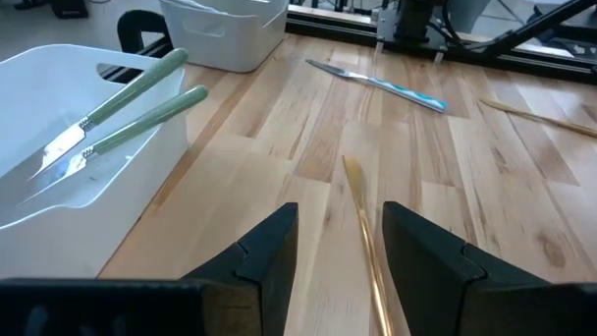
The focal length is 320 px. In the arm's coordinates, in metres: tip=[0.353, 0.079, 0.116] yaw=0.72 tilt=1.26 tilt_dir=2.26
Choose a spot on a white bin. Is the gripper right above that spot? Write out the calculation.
White bin: pixel (59, 193)
Going straight down, the gripper lands: below the picture
Offset right in the picture: about -0.214 m
Offset up in the picture: about 0.113 m
Picture right, in the arm's axes = (cos(yaw), sin(yaw)) = (cos(0.72), sin(0.72)) = (0.752, 0.659)
Picture up, in the arm's axes = (-sin(yaw), cos(yaw)) = (-0.659, 0.752)
Move = offset right * picture right + offset up * picture up = -0.214 * (0.752, 0.659) + 0.113 * (-0.659, 0.752) = (-0.235, -0.056) m
Goal = tip + move = (0.353, 0.079) + (-0.235, -0.056) = (0.118, 0.023) m
Distance to move = sqrt((-0.235)^2 + (-0.056)^2) = 0.242 m
Lined up (within 0.02 m)? 0.242 >= 0.02, so no
